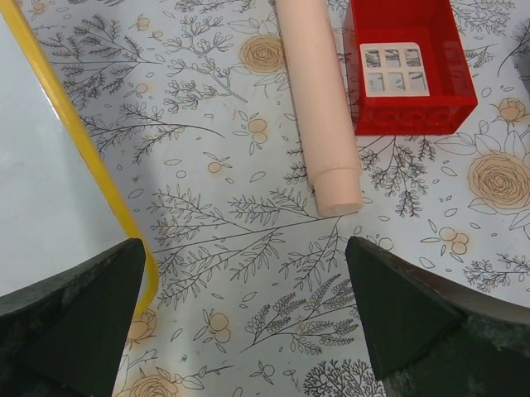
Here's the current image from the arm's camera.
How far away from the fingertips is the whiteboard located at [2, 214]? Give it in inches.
My estimate: 4.0 inches.
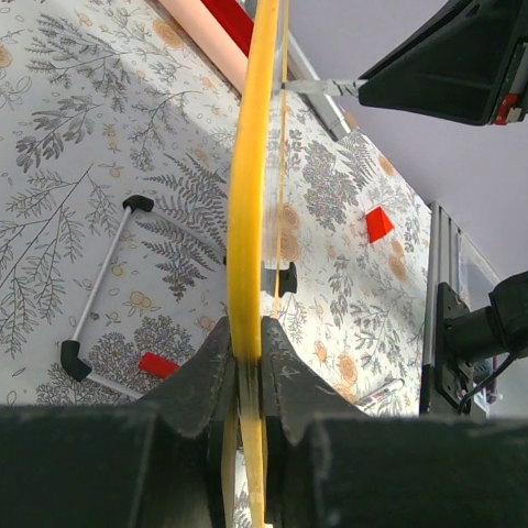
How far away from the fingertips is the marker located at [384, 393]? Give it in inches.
My estimate: 15.0 inches.
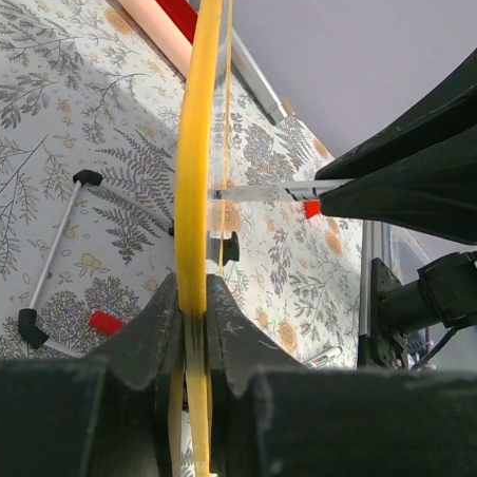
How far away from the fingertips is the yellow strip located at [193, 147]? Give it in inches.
My estimate: 2.7 inches.
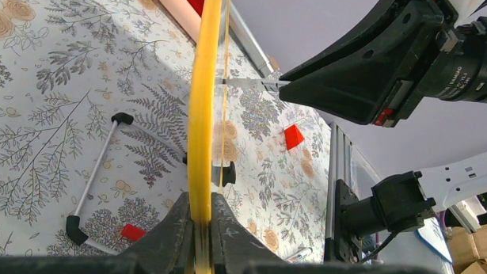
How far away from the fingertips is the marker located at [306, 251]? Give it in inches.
My estimate: 16.1 inches.
